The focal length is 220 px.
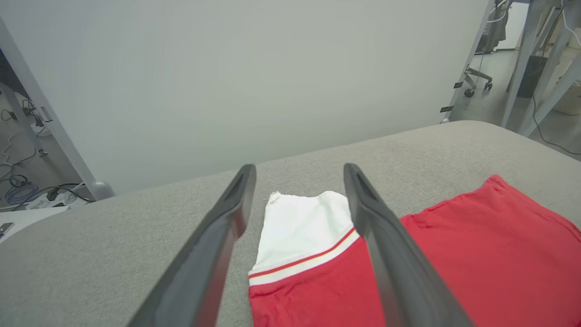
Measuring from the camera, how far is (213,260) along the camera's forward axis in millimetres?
64

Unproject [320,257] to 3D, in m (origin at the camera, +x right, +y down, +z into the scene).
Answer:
(0.036, 0.118, 0.253)

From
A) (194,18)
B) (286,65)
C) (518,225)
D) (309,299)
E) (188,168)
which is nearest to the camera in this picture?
(309,299)

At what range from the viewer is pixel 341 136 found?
741 mm

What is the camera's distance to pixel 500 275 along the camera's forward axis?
0.768 ft

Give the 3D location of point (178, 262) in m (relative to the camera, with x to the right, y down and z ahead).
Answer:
(-0.031, 0.030, 0.061)

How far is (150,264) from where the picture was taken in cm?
25.3

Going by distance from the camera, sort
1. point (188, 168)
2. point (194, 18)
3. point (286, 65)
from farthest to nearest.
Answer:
point (188, 168)
point (286, 65)
point (194, 18)

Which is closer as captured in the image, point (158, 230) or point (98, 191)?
point (158, 230)

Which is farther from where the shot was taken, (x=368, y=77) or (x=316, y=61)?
(x=368, y=77)

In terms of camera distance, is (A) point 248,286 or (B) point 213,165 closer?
(A) point 248,286

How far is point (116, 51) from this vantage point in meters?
0.434

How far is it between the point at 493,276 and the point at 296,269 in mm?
221

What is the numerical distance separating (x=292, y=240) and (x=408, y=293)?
9.07 inches

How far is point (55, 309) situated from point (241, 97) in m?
0.487

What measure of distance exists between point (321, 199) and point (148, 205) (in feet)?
0.876

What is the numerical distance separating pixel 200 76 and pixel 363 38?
1.396 ft

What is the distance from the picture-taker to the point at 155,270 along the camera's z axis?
0.812 ft

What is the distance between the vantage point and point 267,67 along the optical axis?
543 mm

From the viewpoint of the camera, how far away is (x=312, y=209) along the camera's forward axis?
31.2cm

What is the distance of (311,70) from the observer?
581mm

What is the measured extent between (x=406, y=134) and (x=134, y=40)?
0.634m

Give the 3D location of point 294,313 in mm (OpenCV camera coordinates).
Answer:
(5, 152, 209)
